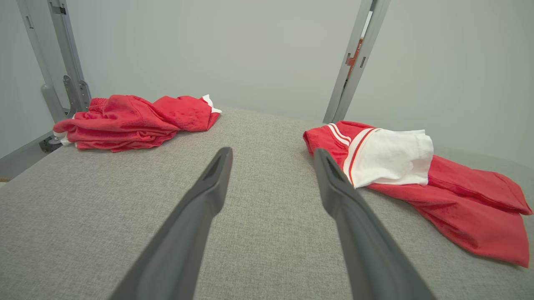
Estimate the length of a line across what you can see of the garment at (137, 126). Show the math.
Actual size ≈ 7.5 cm
Edge pixels: (137, 96), (137, 148)
Apparent size = 148 - 96 = 52 px
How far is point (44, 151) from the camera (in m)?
0.694
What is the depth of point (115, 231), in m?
0.191
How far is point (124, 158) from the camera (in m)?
0.274
